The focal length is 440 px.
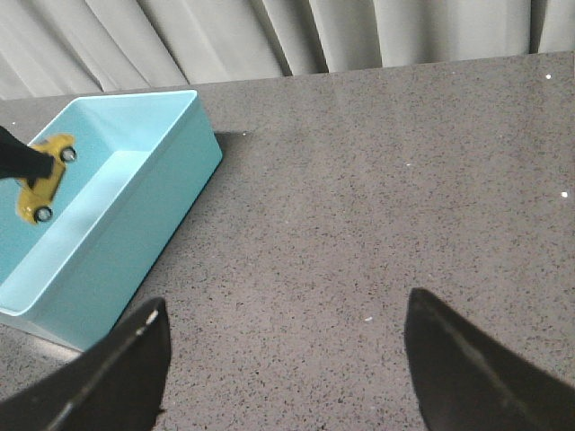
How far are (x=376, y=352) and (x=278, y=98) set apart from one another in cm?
43.4

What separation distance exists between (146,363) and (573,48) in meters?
0.626

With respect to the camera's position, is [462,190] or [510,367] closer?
[510,367]

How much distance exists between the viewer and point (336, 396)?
350 mm

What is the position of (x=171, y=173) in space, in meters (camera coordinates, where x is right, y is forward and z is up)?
(-0.134, 0.523, 0.037)

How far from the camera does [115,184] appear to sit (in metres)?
0.657

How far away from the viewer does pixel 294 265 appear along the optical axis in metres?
0.452

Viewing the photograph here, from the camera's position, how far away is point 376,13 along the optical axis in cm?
60.2

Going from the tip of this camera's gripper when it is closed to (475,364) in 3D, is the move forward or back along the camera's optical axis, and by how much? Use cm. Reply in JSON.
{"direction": "back", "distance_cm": 3.8}

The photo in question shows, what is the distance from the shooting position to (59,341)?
447mm

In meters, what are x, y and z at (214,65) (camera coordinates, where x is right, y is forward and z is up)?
(-0.122, 0.767, 0.240)

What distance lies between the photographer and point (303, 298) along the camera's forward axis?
421mm

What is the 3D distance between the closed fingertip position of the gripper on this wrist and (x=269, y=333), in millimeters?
304

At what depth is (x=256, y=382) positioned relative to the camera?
380 mm

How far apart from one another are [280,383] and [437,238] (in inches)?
7.64

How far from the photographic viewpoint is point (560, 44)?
0.541 metres

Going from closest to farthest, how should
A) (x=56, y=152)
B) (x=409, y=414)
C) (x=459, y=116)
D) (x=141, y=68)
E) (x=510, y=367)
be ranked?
(x=510, y=367)
(x=409, y=414)
(x=56, y=152)
(x=459, y=116)
(x=141, y=68)

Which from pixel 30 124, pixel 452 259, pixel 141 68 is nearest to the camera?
pixel 452 259

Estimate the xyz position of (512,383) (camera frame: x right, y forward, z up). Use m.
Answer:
(0.036, 0.071, -0.029)

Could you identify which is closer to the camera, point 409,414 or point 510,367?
point 510,367

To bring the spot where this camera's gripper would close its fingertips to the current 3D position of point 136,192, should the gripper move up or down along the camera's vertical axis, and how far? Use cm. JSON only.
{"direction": "up", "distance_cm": 4.5}

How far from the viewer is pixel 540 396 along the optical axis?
67mm

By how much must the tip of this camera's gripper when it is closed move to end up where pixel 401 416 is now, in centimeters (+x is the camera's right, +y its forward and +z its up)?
(8.2, 20.8, -12.2)

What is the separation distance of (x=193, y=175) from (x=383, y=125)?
248 mm

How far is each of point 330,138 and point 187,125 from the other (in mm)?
181

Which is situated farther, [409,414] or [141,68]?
[141,68]

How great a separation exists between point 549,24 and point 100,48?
27.85 inches
